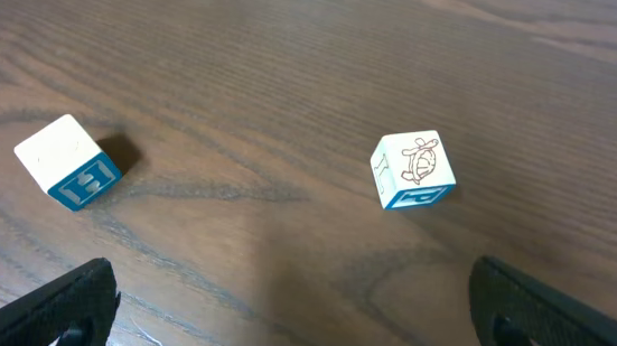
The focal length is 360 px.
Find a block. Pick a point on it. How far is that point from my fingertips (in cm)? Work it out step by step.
Where the fingertips would meet: pixel (285, 286), depth ≈ 9.5 cm
Block: pixel (74, 171), depth ≈ 16.7 cm
Forward = object depth - fingertip depth = 16.7 - 9.5 = 7.2 cm
Right of the fingertips ≈ -9.8 cm
Down from the fingertips ≈ -2.6 cm
Total distance = √(forward² + right² + down²) = √(7.2² + (-9.8)² + (-2.6)²) = 12.4 cm
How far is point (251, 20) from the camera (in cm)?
25.5
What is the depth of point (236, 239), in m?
0.185
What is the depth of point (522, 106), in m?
0.230
